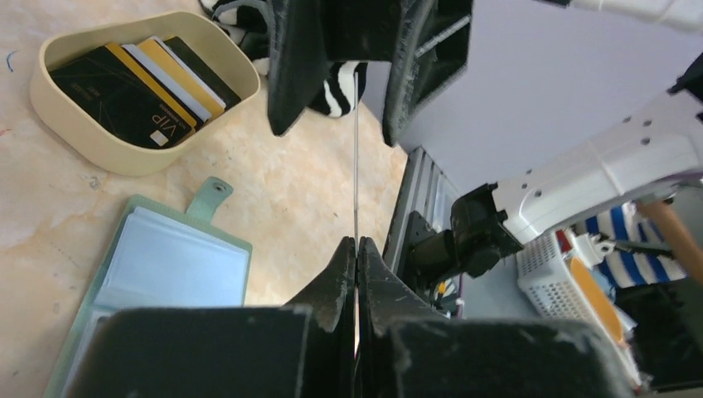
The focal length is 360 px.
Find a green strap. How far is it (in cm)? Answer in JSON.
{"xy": [215, 190], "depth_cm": 27.8}
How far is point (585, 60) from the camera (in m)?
0.594
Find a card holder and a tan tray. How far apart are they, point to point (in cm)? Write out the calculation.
Card holder: pixel (130, 285), depth: about 22.5 cm
Tan tray: pixel (125, 159), depth: about 24.3 cm
Offset across the image: about 8.3 cm
Depth offset = 24.3 - 22.5 = 1.8 cm
Total distance = sqrt(offset across the image^2 + depth offset^2) = sqrt(8.3^2 + 1.8^2) = 8.5 cm
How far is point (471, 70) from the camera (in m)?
0.646
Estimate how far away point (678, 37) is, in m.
0.548
